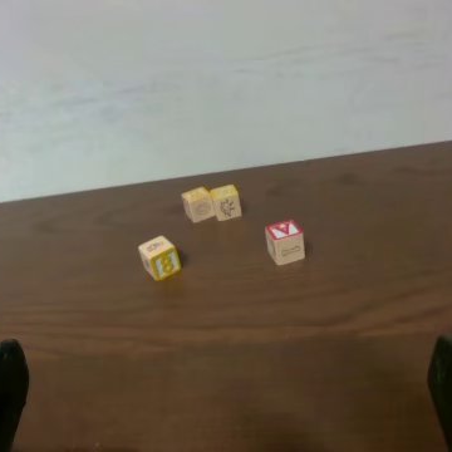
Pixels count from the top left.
Input: The single cube at pixel (160, 256) is fixed in place; which horizontal direction should the red-V cube at pixel (285, 241) be shifted to reach it?
Output: left
Input: Is the single cube at pixel (160, 256) narrower than a width of 0.018 m? Write 1 for yes and 0 for no.
Output: 0
Input: I need to know whether the red-V cube at pixel (285, 241) is too wide for fingers that open to 0.02 m. Is it? Write 1 for yes and 0 for no.
Output: 1
